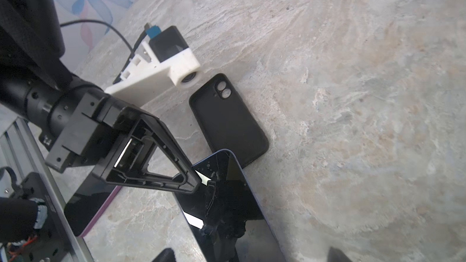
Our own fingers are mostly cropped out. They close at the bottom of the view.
(1) Tell me which way, left or right, the TCP should go for the black phone case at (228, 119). Format: JSON
Solution: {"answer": "left"}
(2) Tell me the distance from the camera to the black phone case. (Unit: mm) Format: JSON
Solution: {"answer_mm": 296}
